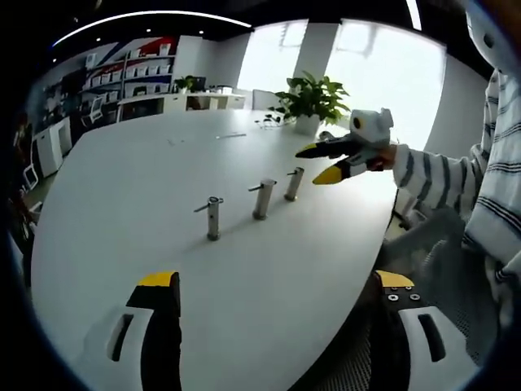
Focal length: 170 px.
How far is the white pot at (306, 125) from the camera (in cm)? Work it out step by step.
True span ≈ 12.7 cm
Opposite edges: (296, 121), (319, 127)
Span in pixels = √((319 - 296)² + (127 - 121)²) = 24 px
Distance = focal length · true span / span in pixels = 170 · 12.7 / 24 = 90.0 cm
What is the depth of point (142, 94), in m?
2.963
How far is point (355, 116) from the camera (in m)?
0.265
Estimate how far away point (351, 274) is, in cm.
21.9
